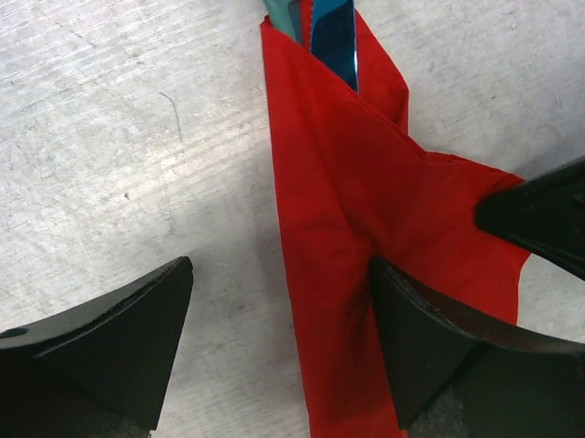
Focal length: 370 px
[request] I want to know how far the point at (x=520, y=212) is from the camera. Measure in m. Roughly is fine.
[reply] The point at (x=520, y=212) sits about 0.13 m away.
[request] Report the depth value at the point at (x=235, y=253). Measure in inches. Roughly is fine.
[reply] Roughly 6 in.
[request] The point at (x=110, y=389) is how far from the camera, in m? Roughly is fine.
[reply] I'd say 0.08 m.
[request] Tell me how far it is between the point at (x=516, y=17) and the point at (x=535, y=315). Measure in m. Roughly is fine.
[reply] My estimate is 0.13 m.
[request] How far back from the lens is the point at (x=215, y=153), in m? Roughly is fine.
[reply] Somewhere near 0.15 m.
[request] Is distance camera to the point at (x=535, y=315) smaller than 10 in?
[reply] yes
